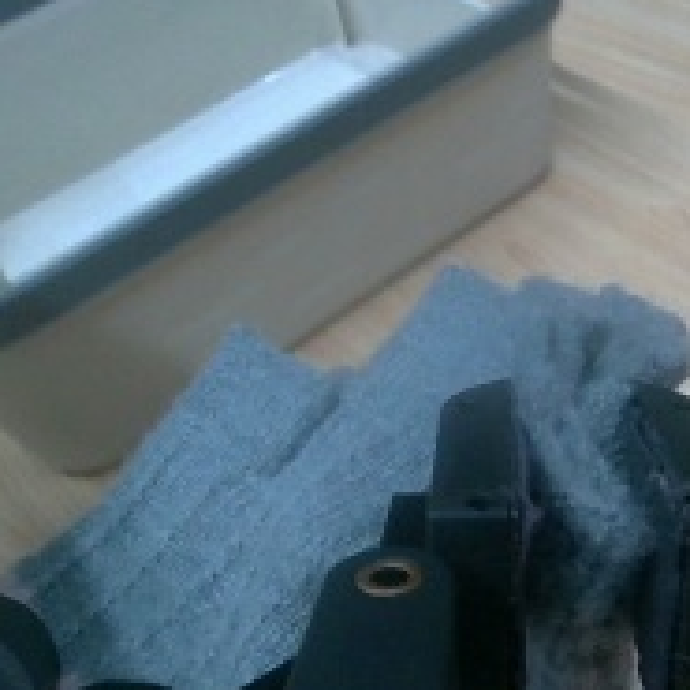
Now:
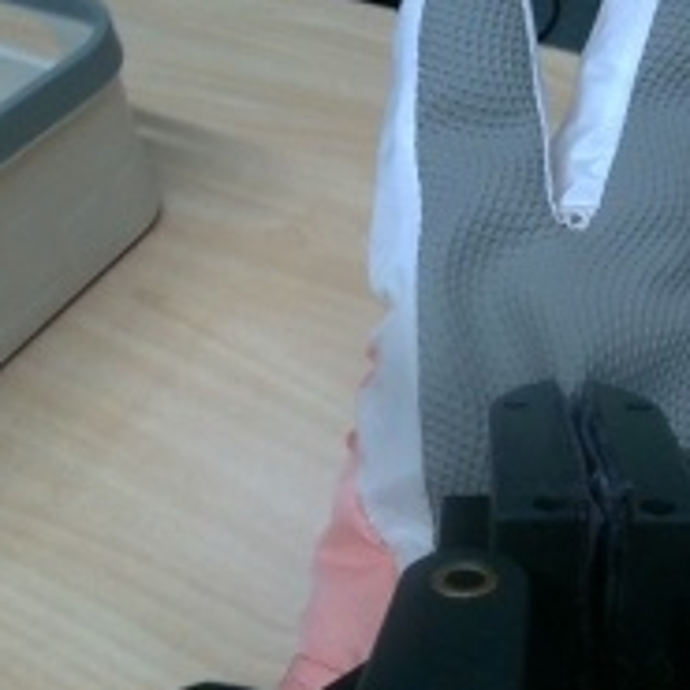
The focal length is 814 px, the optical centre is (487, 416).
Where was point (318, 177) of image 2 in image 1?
out of view
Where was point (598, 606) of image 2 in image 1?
on the gripper
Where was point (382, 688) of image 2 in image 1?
on the gripper
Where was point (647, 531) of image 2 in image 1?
on the gripper
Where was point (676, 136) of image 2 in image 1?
out of view
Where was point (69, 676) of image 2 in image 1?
hidden
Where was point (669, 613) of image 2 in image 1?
on the gripper
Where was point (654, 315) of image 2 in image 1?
out of view
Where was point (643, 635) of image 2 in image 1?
on the gripper
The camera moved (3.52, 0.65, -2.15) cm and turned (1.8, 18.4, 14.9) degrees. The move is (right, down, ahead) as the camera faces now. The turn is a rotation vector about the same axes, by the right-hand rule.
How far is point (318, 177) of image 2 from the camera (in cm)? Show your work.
Same point in image 1: out of view, so can't triangulate
Depth by eye ≈ 38.7 cm
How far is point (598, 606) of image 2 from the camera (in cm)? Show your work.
Same point in image 1: it moves with the camera, so can't triangulate
Depth by eye ≈ 8.3 cm
